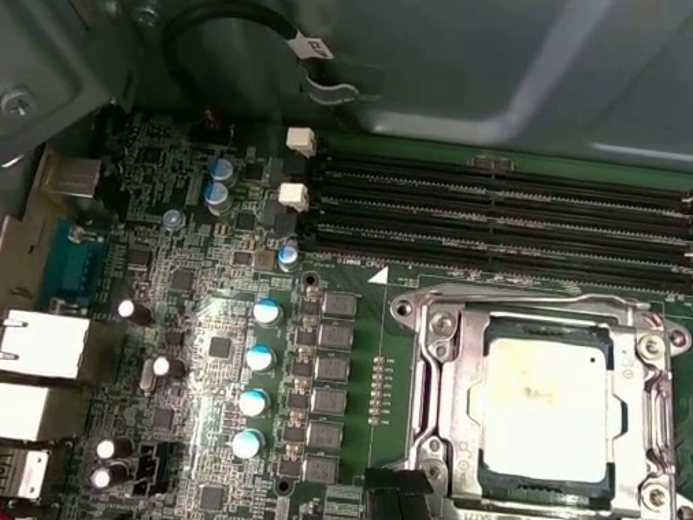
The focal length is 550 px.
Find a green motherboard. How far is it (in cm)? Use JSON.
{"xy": [200, 274], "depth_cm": 18.3}
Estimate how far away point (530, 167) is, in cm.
19.7
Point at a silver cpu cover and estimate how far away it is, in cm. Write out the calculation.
Pixel: (544, 424)
Opposite edges: (413, 407), (671, 420)
Span in pixels = sqrt((671 - 413)^2 + (420 - 407)^2) = 258 px
Real span: about 8.2 cm
Depth = focal length * real span / span in pixels = 550 * 8.2 / 258 = 17.5 cm
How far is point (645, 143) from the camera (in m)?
0.19
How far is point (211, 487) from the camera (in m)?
0.17
